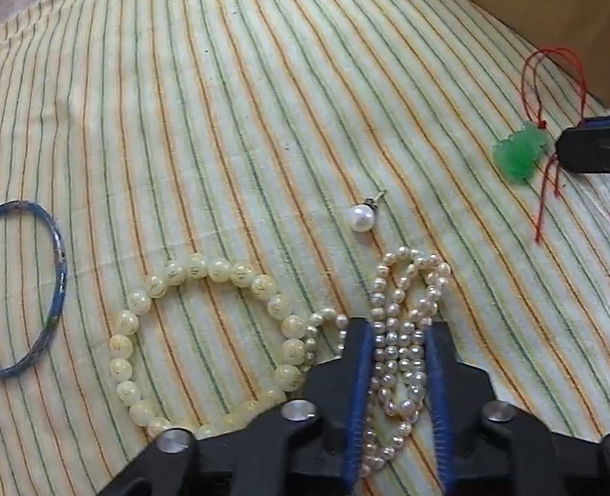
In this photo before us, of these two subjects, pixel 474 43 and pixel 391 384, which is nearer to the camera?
pixel 391 384

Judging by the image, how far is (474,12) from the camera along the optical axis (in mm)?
178

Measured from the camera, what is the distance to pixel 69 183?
14.4cm

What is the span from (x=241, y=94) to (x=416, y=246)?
92 mm

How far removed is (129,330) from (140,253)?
27 mm

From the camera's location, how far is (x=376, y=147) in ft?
0.47

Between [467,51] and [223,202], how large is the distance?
13.0 centimetres

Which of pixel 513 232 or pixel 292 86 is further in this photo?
pixel 292 86

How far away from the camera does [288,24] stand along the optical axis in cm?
17.3

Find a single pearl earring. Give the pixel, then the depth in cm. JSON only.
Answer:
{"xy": [361, 218], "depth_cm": 12.9}

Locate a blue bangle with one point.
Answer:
[18,207]

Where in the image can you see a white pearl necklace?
(414, 276)

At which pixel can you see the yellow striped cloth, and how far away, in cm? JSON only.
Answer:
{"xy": [196, 45], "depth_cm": 17.0}

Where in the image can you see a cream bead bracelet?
[194, 267]

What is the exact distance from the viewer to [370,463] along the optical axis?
10.3 cm

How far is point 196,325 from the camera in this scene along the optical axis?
12.1 cm

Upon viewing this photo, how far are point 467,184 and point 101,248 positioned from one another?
133 mm

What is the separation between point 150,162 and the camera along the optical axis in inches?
5.70

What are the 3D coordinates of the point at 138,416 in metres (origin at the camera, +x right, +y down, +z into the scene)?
(-0.052, 0.049, 0.107)

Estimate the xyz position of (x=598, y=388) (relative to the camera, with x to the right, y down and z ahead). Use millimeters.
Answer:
(96, 50, 105)

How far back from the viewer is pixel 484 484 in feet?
0.20

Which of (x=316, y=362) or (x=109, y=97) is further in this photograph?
(x=109, y=97)
